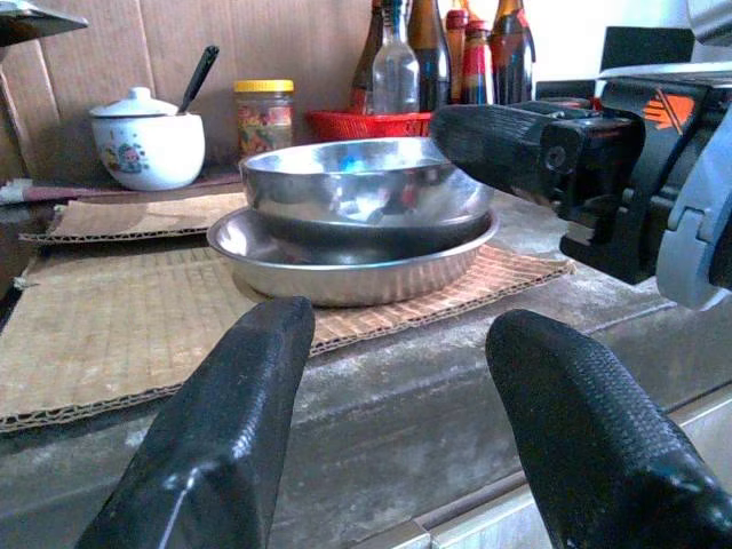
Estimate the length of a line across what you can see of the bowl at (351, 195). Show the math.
Physical span ~ 12.7 cm
Edges: (247, 195), (492, 195)
Apparent span = 492 - 247 = 245 px
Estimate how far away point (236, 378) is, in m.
0.07
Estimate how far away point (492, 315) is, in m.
0.23
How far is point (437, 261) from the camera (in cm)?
21.3
